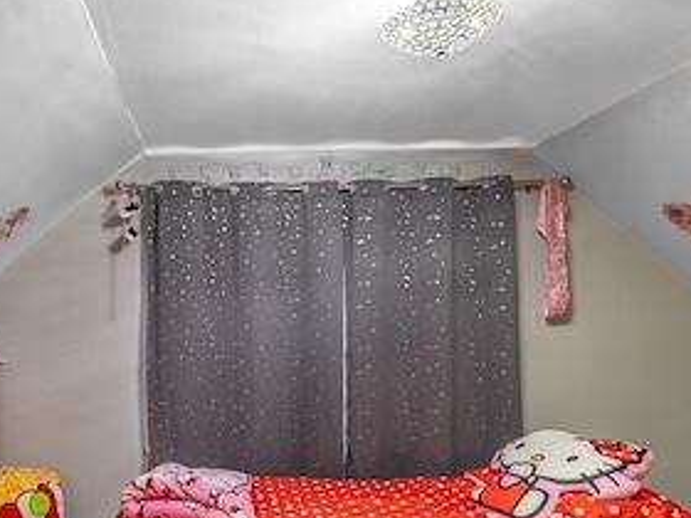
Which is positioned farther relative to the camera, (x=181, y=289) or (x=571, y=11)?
(x=181, y=289)

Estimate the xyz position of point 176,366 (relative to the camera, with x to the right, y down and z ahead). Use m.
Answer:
(-0.93, 0.59, 3.58)

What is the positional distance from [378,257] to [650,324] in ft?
5.04

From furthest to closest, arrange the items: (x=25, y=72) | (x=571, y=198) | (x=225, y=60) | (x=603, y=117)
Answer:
(x=571, y=198) → (x=603, y=117) → (x=225, y=60) → (x=25, y=72)

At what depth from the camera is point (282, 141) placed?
3.67 meters

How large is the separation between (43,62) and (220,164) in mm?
1697

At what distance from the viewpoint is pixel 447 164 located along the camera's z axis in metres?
4.02

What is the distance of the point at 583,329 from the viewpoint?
4.08 m

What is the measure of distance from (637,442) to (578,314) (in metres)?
0.78

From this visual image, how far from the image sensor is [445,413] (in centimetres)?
377

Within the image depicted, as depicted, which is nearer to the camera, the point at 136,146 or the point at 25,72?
the point at 25,72

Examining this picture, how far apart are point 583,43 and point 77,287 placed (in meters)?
2.63

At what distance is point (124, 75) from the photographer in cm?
259

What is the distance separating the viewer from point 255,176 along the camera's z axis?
3867 mm

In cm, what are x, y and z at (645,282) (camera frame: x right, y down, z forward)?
(157, 16, 417)

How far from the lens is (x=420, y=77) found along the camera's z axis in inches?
114

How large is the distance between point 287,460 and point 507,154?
6.77ft

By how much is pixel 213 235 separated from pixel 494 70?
63.7 inches

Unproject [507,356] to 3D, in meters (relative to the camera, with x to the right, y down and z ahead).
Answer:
(0.82, 0.54, 3.89)

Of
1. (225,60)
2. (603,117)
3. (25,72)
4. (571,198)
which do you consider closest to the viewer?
(25,72)

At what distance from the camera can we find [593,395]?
13.3ft

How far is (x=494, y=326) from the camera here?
3899 mm

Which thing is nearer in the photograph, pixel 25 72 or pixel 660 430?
pixel 25 72
